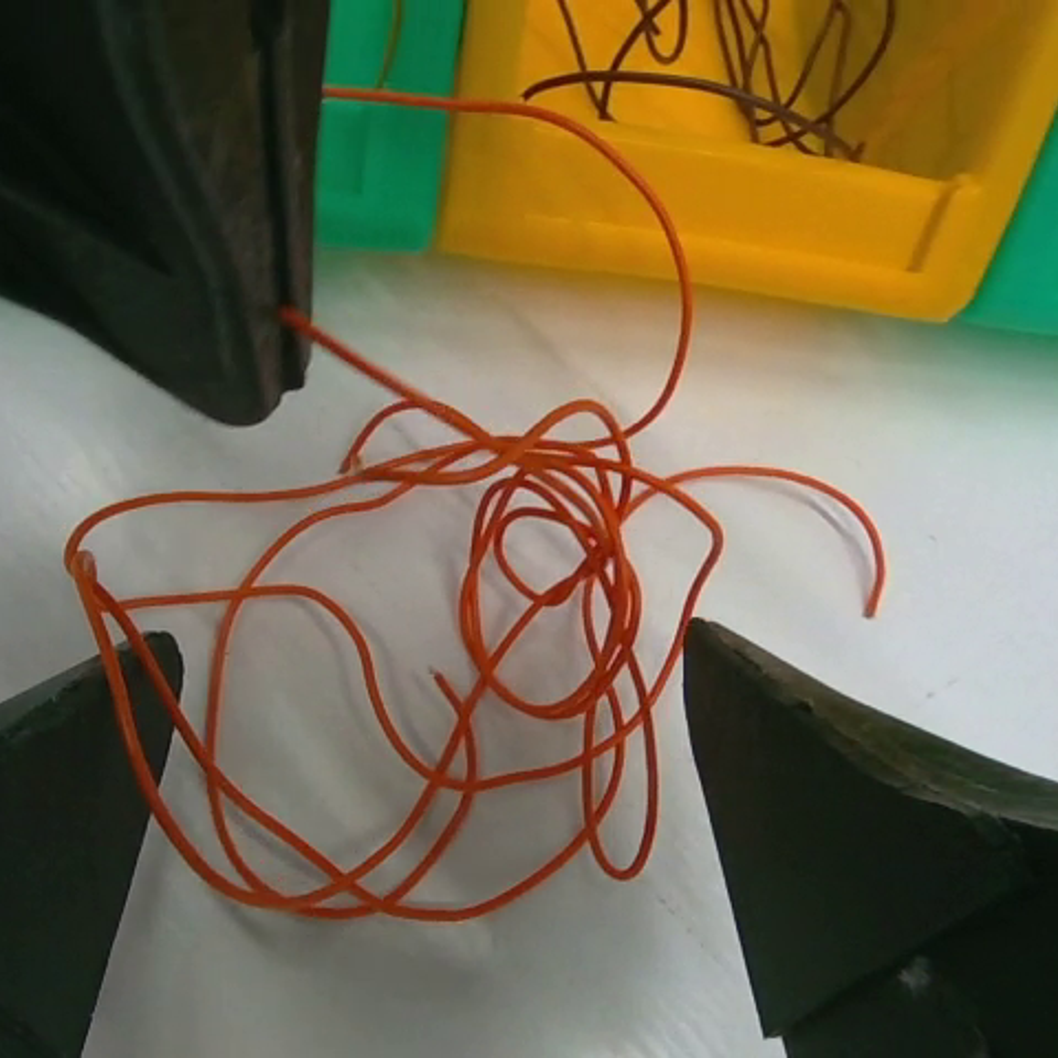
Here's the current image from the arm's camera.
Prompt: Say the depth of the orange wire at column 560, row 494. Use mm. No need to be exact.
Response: Approx. 191 millimetres

